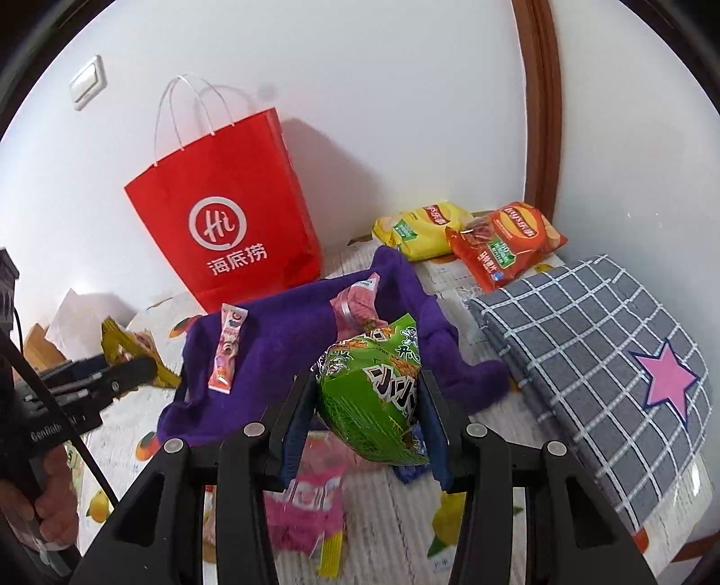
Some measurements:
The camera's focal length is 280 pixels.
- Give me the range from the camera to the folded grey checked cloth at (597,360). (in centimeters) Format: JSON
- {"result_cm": 21.3}
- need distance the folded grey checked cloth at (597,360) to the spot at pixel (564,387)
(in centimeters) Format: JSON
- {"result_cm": 6.6}
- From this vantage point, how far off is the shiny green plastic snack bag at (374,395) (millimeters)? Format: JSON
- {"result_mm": 104}
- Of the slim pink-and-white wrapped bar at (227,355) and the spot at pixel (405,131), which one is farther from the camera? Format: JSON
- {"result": "spot at pixel (405,131)"}
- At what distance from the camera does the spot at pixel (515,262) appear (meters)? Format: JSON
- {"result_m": 0.340}
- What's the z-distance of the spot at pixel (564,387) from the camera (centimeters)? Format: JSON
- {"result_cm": 20.1}
